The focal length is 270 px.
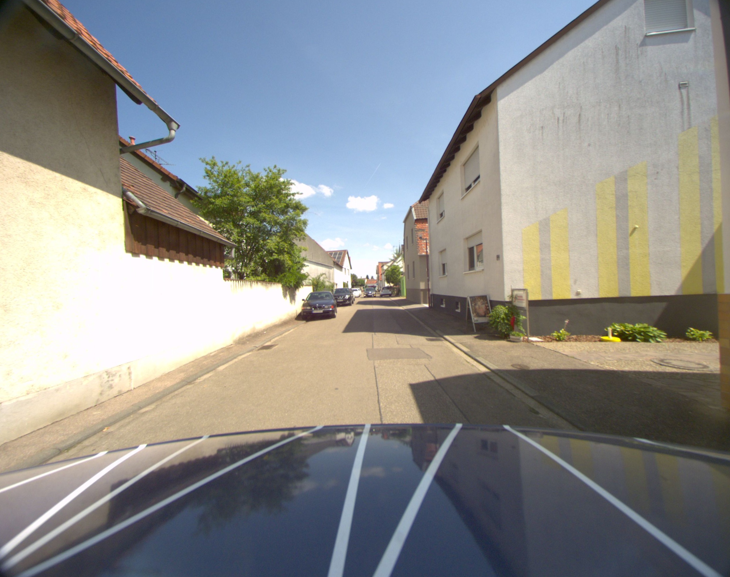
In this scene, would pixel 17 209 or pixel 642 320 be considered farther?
pixel 642 320

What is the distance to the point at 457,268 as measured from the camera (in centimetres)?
1169

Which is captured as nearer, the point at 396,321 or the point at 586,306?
the point at 586,306

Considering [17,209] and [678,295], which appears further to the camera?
[678,295]

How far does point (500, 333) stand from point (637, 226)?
180 inches

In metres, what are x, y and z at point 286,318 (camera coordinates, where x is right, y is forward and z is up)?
(-3.85, 13.26, -1.48)

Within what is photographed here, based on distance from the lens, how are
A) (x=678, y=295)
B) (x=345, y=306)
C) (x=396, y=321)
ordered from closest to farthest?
(x=678, y=295) → (x=396, y=321) → (x=345, y=306)

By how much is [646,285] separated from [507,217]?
3.96 meters

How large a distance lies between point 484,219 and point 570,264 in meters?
2.71

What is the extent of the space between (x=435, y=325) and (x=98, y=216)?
10.2 m

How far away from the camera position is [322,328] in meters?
11.3

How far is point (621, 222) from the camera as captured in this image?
7.05m

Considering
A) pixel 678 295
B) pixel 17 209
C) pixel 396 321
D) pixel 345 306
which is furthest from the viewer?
pixel 345 306

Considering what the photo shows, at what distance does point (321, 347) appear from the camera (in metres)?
7.73

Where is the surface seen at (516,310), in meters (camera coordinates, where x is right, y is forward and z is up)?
(4.12, 7.27, -0.60)

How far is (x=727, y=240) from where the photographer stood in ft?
9.19

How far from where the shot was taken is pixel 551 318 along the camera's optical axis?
7.34 metres

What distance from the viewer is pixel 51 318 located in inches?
135

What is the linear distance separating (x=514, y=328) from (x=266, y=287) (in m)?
8.88

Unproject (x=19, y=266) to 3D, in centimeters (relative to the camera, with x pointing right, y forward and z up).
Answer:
(-395, 314, 25)

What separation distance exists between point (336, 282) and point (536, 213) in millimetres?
24677

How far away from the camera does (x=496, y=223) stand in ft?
25.8

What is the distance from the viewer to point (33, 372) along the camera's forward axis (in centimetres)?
321
